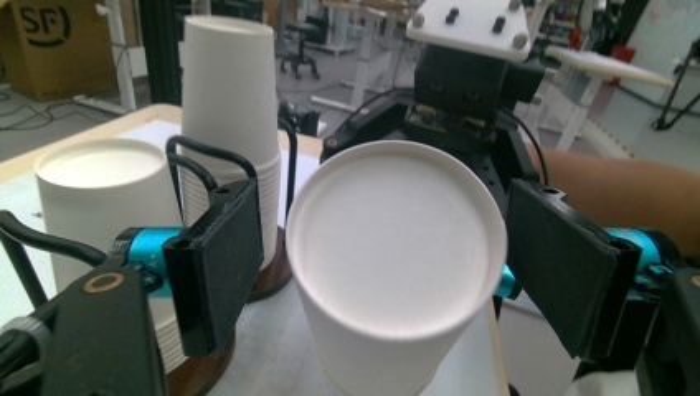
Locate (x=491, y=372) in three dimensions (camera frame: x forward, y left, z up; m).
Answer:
(0.276, -0.109, -0.135)

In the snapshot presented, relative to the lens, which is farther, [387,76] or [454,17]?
[387,76]

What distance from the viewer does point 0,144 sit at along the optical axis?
159.0 cm

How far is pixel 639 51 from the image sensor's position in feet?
13.07

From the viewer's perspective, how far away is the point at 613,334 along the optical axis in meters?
0.07

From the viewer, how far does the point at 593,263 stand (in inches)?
2.82

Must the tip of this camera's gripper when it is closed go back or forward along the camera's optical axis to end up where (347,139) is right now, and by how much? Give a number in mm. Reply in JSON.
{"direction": "forward", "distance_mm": 77}

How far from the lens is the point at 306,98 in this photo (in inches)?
112.17

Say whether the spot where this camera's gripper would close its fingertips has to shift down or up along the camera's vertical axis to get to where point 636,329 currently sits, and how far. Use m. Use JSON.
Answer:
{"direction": "down", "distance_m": 0.019}

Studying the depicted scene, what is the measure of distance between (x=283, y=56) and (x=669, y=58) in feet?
12.79

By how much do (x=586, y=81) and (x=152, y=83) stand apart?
297.9 centimetres

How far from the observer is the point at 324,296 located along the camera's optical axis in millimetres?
87

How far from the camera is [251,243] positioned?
95 millimetres

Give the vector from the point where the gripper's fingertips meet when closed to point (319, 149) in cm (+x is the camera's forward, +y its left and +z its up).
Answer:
(47.6, 6.0, 8.7)

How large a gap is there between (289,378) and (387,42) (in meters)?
3.24

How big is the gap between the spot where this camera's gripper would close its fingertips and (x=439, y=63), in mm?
95

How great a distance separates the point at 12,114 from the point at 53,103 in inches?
9.37

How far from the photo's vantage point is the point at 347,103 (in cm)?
291.5

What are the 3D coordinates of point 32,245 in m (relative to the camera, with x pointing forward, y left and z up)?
(0.141, 0.127, -0.019)

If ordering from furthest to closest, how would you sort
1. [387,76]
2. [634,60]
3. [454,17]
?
1. [634,60]
2. [387,76]
3. [454,17]

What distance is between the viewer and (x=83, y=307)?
57 millimetres

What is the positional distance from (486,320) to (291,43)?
383.6cm

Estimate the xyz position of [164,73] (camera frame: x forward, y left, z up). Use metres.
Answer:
(1.248, 0.652, 0.436)

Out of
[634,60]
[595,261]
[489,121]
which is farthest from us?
[634,60]

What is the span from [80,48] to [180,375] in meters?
2.59

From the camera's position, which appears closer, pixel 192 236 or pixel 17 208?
pixel 192 236

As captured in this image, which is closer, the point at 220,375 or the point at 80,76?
the point at 220,375
